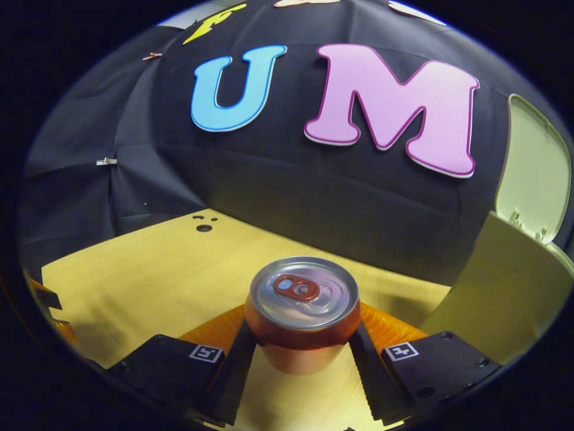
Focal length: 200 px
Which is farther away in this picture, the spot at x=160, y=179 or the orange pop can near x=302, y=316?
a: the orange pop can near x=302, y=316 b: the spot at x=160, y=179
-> b
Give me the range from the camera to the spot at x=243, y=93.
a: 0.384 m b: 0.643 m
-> a
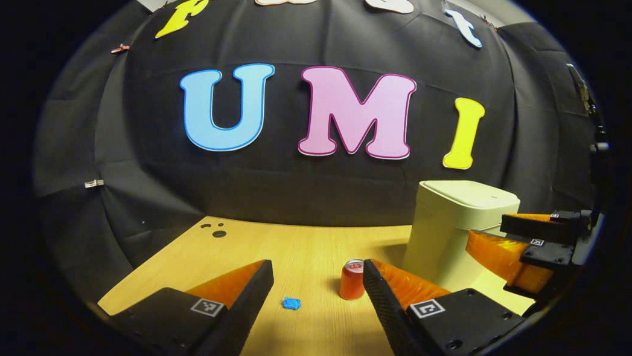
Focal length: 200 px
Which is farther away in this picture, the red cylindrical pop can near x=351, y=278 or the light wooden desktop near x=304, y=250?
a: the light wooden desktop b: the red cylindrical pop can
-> a
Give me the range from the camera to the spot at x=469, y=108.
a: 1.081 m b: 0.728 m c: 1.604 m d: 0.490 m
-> d
